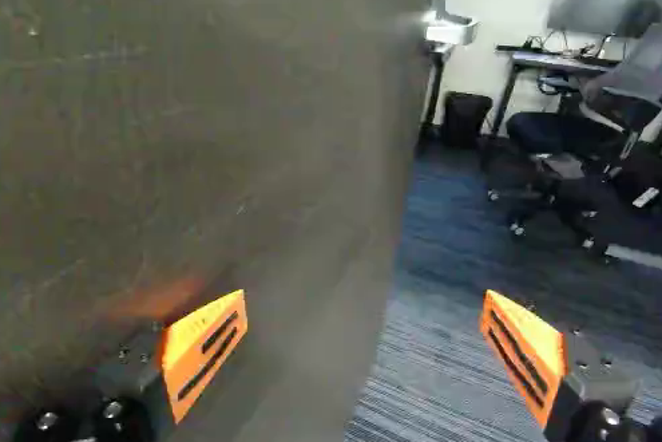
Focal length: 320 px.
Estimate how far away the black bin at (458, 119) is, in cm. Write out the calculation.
True size ~ 30.2 cm
Opposite edges: (444, 117), (481, 123)
Size in pixels = sqrt((481 - 444)**2 + (123 - 117)**2) = 37 px
Distance from the camera = focal length * true size / size in pixels = 320 * 30.2 / 37 = 261.2 cm
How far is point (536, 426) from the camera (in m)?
0.963
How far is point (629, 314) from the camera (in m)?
1.349
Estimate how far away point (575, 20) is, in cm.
214.2
